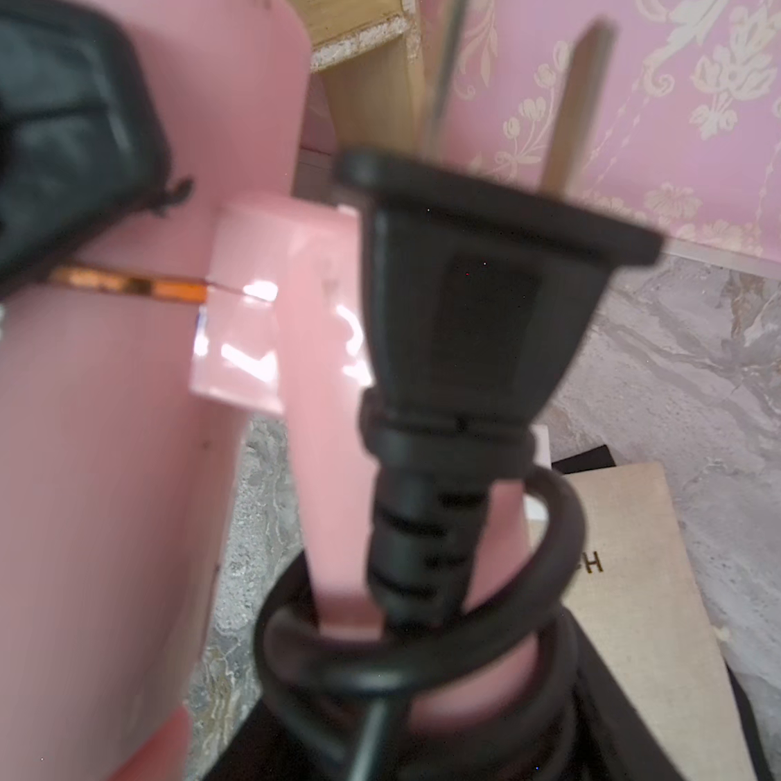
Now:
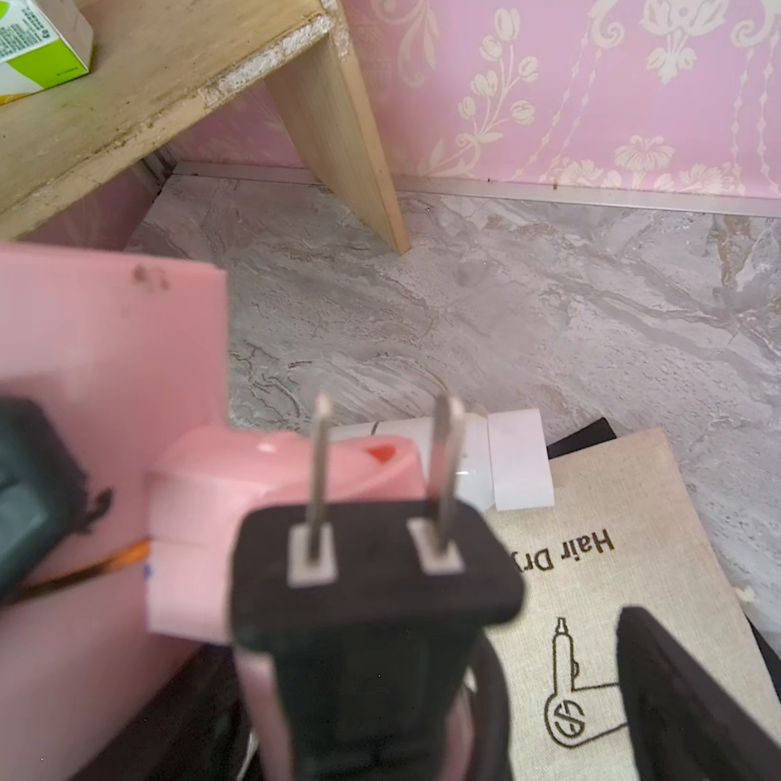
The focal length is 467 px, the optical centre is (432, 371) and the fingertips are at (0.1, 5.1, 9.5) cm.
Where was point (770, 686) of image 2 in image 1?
[737, 723]
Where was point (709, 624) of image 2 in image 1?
[687, 656]
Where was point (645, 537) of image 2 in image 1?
[634, 564]
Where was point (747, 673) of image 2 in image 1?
[717, 709]
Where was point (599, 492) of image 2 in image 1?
[594, 515]
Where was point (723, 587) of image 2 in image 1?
[702, 623]
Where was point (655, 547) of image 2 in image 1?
[643, 576]
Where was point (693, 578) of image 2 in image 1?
[675, 610]
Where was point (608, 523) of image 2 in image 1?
[600, 546]
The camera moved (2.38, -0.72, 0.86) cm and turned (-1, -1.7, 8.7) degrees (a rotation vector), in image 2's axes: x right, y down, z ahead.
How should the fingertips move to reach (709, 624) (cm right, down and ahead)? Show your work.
Same point in image 1: (687, 656)
Lens distortion: small, but non-square pixels can throw off triangulation
Depth by eye ≈ 27.2 cm
Right of the camera ≈ 16.2 cm
Down from the camera ≈ 13.8 cm
Offset = (right, down, depth) - fingertips = (16.2, 13.8, 27.2) - (0.1, 5.1, 9.5) = (16.1, 8.7, 17.7) cm
Between the fingers? no
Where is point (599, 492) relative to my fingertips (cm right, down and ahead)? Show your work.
Same point in image 1: (594, 515)
Lens distortion: small
Without the rotation = (594, 515) rotated by (1, 1.7, -8.7) degrees = (628, 480)
Parallax in x = 628 - 599 = 29 px
Pixels from centre = 628 - 432 = 196 px
Depth = (focal length · move right - pixels from centre · move ahead) / parallax = (467 · 2.38 - 196 · 0.86) / 29 = (1111.46 - 168.56) / 29 = 942.9 / 29 = 32.5 cm
Right of the camera ≈ 11.6 cm
Down from the camera ≈ 7.8 cm
Offset = (right, down, depth) - fingertips = (11.6, 7.8, 32.5) - (0.1, 5.1, 9.5) = (11.5, 2.7, 23.0) cm
Between the fingers? no
